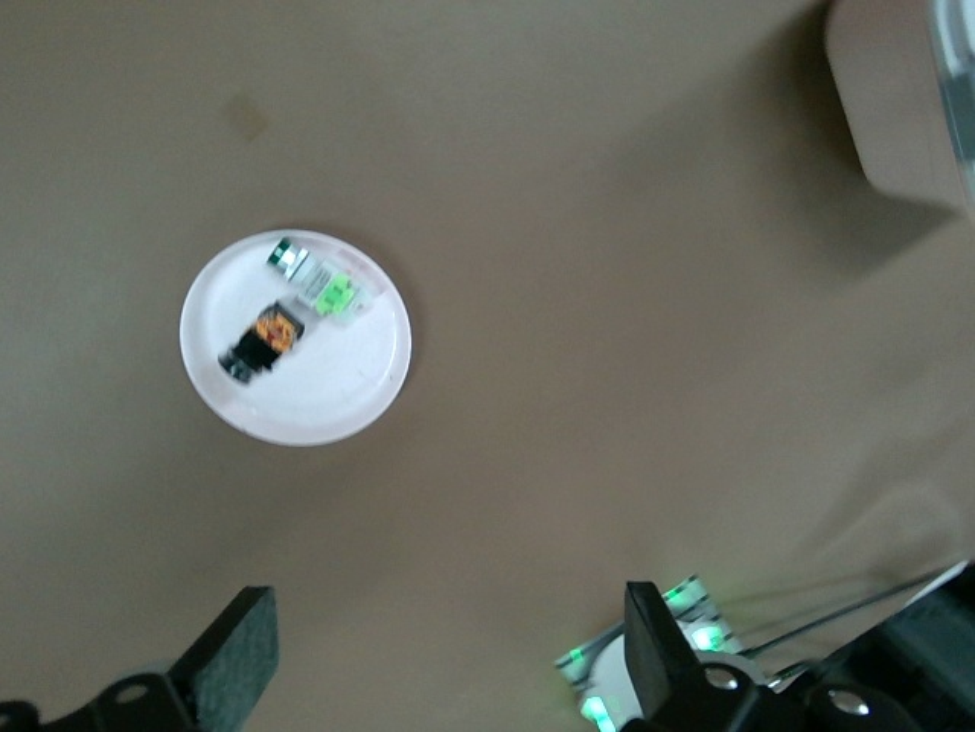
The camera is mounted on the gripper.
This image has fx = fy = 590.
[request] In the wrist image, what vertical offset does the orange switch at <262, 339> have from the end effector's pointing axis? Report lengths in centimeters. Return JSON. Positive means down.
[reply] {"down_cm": -6.1}
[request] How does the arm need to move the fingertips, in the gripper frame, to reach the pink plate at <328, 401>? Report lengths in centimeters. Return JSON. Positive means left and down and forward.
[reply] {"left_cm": 13.9, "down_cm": -0.3, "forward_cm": 37.1}
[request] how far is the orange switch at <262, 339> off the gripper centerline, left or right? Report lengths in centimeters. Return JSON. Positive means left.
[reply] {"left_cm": 18.0}
